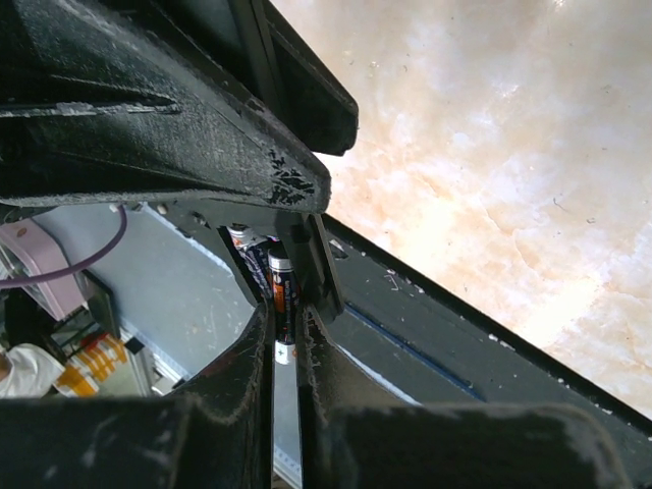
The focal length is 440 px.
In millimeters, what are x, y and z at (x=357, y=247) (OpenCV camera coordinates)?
(22, 2, 315)

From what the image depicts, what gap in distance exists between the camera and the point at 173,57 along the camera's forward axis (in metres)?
0.070

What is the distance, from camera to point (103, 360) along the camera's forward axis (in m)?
3.520

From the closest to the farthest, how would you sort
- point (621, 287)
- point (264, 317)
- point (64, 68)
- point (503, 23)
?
point (64, 68)
point (264, 317)
point (503, 23)
point (621, 287)

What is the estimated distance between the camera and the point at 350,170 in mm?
277

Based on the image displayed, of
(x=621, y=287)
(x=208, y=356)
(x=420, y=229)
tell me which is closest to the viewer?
(x=621, y=287)

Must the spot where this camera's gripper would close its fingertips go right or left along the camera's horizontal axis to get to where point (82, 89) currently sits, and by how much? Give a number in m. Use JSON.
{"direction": "left", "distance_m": 0.033}

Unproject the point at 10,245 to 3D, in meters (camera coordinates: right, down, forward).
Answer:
(-0.524, 0.001, 0.697)

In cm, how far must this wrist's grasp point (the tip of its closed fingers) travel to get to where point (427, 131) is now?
13.4

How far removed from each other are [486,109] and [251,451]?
19.4 centimetres

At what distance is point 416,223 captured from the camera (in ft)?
0.898

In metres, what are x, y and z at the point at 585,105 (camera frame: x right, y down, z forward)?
(0.107, -0.058, 0.188)

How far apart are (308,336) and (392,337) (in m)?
0.248

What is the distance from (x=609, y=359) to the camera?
0.252m

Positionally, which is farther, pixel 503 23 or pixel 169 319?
pixel 169 319

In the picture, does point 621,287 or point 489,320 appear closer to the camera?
point 621,287

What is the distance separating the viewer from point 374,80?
0.767ft

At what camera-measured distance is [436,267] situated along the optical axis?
0.936 ft

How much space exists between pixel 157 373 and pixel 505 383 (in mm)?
689

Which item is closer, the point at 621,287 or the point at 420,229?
the point at 621,287

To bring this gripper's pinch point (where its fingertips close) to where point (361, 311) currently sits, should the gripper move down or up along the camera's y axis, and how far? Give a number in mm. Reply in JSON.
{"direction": "down", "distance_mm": 31}

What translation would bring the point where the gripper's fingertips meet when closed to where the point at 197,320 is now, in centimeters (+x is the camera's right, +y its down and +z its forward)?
(-15.1, 7.5, 40.2)

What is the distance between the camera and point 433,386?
1.137 feet

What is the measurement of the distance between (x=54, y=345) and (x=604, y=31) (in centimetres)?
311.7

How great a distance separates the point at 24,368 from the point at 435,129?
2815 millimetres

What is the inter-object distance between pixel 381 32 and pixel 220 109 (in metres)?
0.167

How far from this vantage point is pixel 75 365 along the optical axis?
134.73 inches
